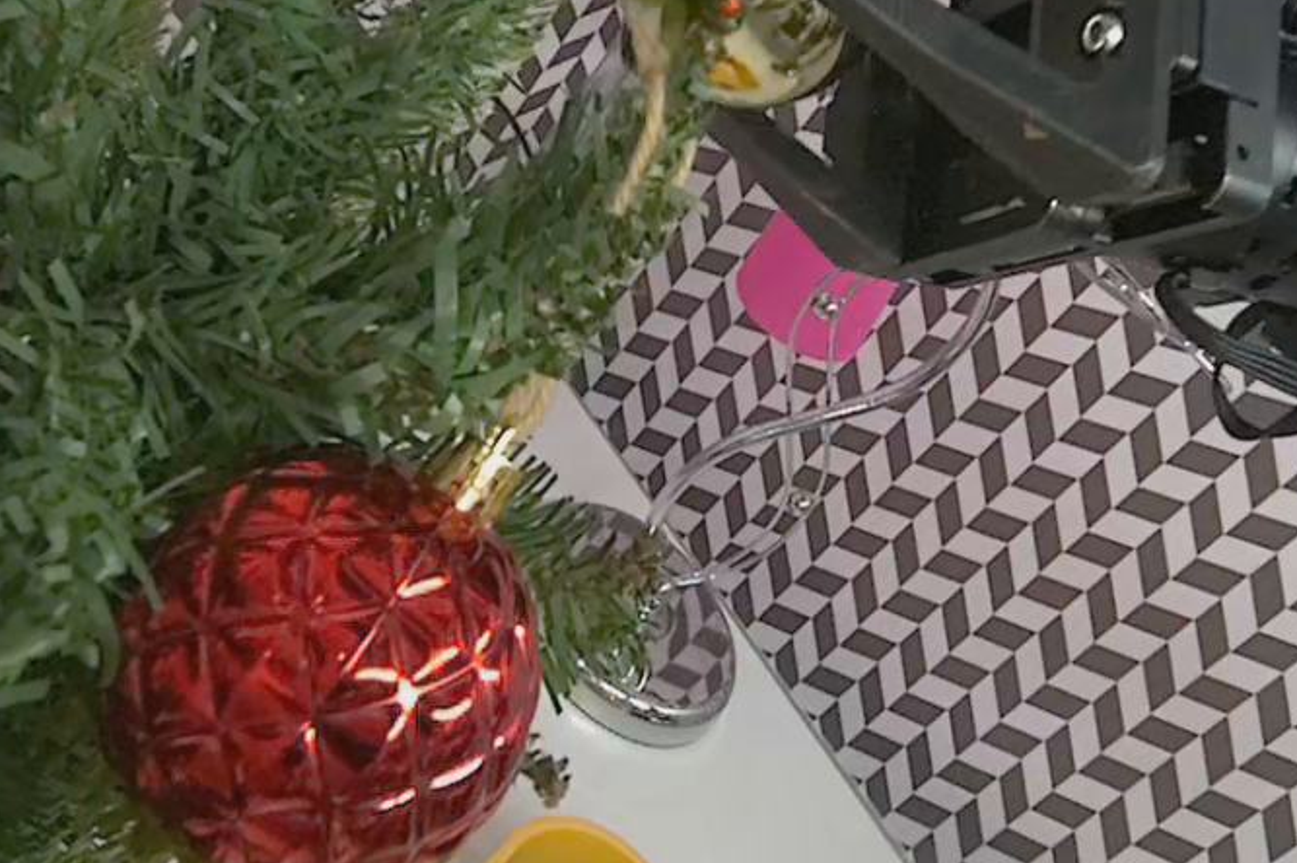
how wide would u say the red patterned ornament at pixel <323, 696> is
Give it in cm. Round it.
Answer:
5
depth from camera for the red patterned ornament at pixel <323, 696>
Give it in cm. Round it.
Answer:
15
